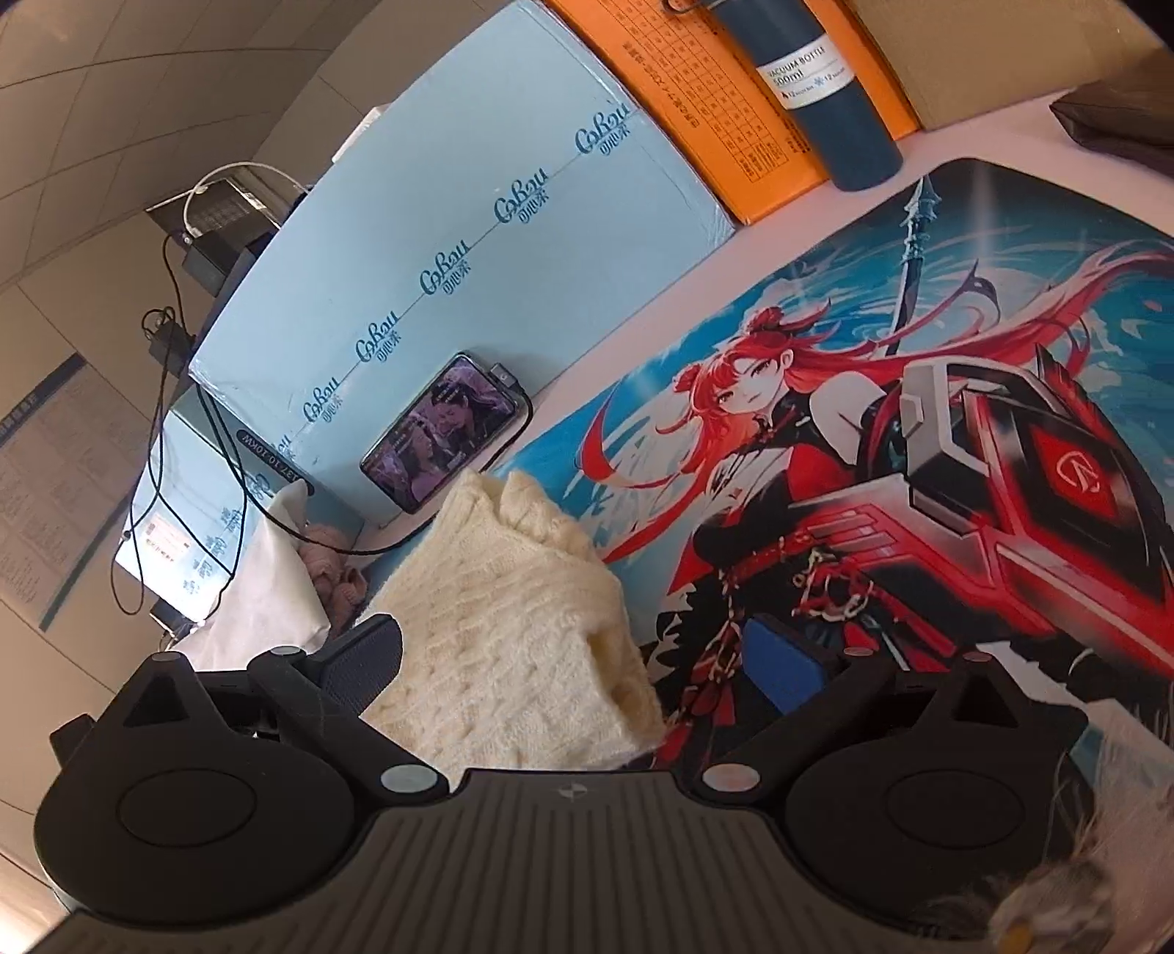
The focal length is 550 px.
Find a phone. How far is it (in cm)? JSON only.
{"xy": [462, 409], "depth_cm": 48.6}
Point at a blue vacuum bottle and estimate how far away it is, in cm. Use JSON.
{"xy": [797, 57], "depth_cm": 26.5}
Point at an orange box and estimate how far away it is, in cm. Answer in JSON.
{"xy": [682, 67], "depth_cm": 33.6}
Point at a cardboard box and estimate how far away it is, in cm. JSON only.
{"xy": [515, 207], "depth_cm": 40.3}
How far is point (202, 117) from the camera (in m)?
2.181
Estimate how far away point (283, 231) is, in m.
0.392
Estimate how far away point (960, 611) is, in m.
0.130
